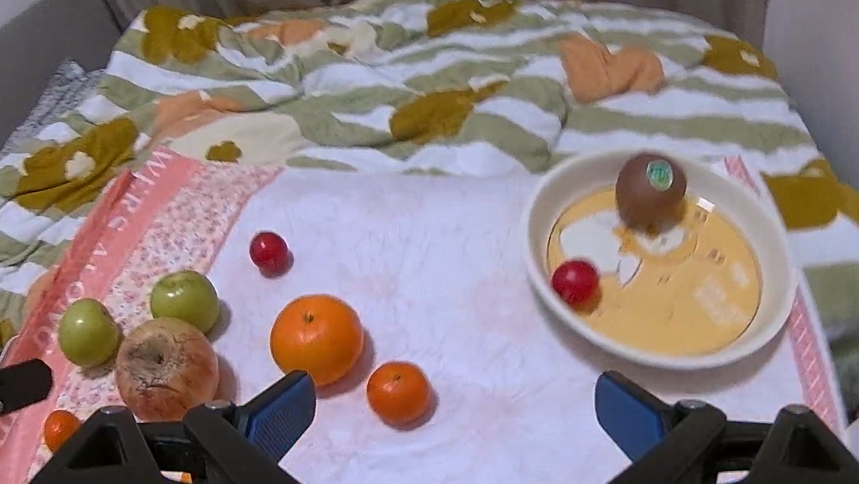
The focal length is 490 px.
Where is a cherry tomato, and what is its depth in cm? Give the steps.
Location: (574, 280)
Edge pixels: (560, 265), (592, 296)
Apparent size = sqrt((592 - 560)^2 + (296 - 265)^2) = 45 px
Real size ≈ 2.8 cm
Distance from the camera = focal length * real size / apparent size = 490 * 2.8 / 45 = 30.5 cm
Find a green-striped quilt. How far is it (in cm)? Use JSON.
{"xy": [408, 78], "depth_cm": 90.3}
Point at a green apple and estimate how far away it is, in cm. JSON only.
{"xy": [87, 333], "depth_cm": 29.2}
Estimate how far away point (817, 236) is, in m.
0.45
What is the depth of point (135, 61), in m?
0.95
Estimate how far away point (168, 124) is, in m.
0.86
